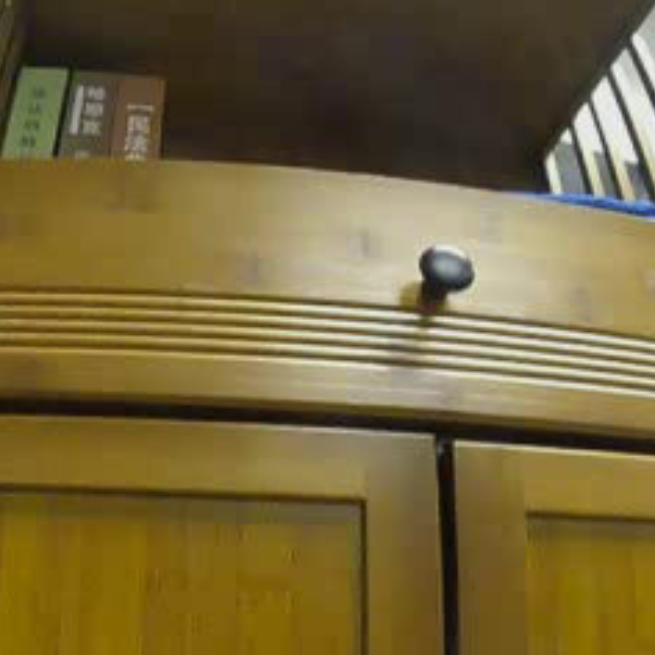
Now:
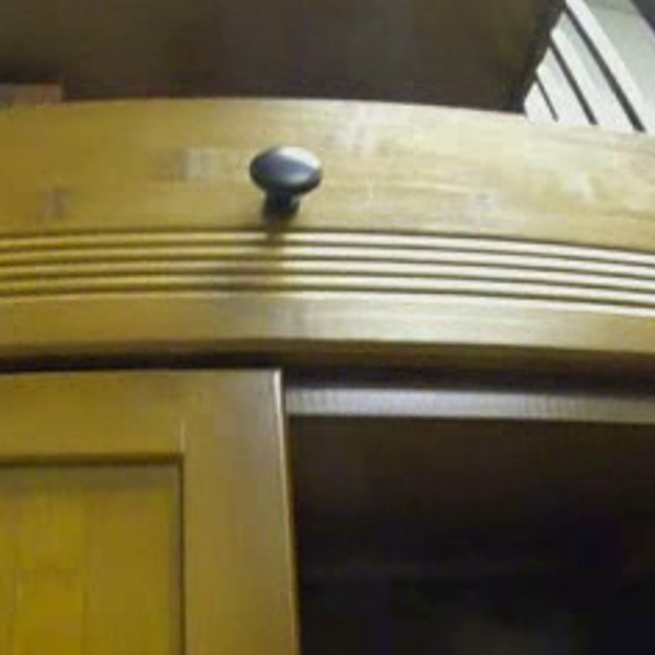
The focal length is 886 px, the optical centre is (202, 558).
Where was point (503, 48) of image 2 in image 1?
[569, 78]
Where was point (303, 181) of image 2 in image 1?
[459, 276]
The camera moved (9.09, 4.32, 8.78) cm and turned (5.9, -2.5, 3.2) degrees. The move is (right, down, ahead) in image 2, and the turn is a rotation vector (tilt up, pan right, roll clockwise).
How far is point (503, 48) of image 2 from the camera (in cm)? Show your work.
Same point in image 1: (569, 78)
Lens distortion: too large to triangulate
Depth ≈ 66.8 cm
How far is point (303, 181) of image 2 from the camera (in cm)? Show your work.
Same point in image 1: (459, 276)
Lens distortion: too large to triangulate
Depth ≈ 29.8 cm
